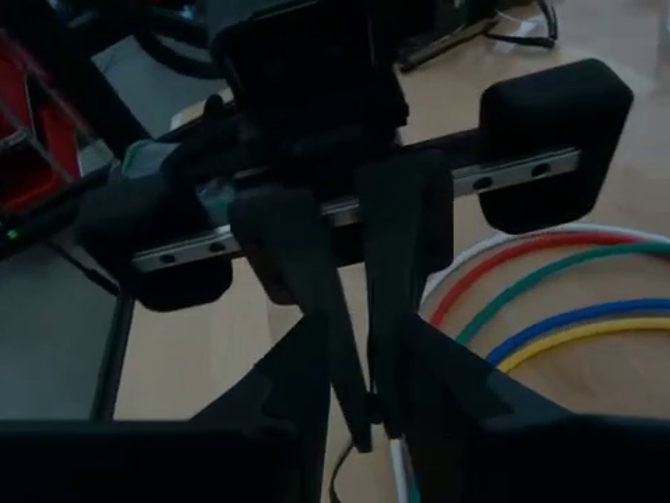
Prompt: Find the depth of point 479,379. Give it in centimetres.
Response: 7.2

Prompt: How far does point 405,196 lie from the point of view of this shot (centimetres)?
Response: 14.8

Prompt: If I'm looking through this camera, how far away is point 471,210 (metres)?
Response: 0.305

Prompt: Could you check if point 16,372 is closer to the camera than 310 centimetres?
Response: Yes

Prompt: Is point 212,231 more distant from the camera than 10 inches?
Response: No

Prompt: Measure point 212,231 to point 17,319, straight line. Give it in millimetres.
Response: 2274

